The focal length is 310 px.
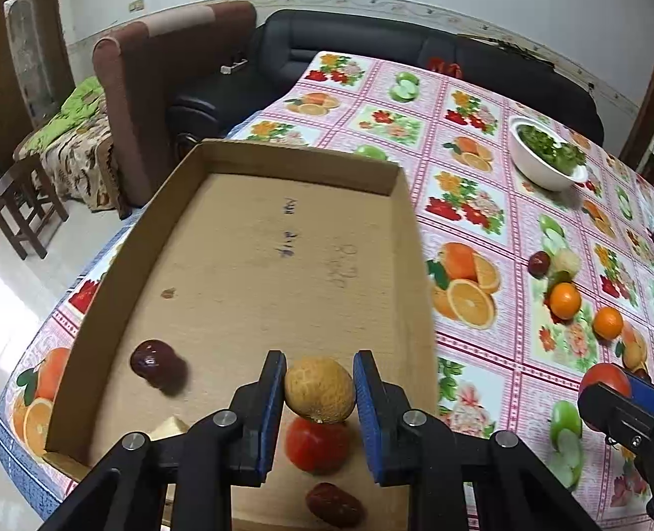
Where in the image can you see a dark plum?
(153,361)

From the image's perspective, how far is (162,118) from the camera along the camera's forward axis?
44.04 inches

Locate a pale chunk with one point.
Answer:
(169,426)

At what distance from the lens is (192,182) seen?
0.274 meters

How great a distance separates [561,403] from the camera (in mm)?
178

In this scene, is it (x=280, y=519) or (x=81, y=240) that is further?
(x=81, y=240)

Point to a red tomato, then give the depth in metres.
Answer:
[316, 445], 0.132 metres

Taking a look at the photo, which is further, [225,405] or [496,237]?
[496,237]

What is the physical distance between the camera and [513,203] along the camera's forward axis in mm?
331

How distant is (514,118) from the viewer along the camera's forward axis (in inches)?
14.83

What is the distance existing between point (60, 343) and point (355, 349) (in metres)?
0.226

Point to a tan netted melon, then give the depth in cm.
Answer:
(319, 389), 10.2 cm

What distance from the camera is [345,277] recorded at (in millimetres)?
234

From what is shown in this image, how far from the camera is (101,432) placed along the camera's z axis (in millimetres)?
135

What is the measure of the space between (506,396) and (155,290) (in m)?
0.273

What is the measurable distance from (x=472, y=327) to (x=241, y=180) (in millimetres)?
254

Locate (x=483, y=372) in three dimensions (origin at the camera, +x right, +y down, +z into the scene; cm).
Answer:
(11.5, 7.7, 19.6)

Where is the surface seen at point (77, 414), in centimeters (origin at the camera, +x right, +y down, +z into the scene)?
(-15.1, 8.8, 12.5)

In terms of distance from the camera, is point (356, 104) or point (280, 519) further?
point (356, 104)

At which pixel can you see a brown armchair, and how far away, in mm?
[169, 87], 1062 mm

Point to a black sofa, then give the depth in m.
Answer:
[383,52], 1.194 m

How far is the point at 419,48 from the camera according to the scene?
1134 mm
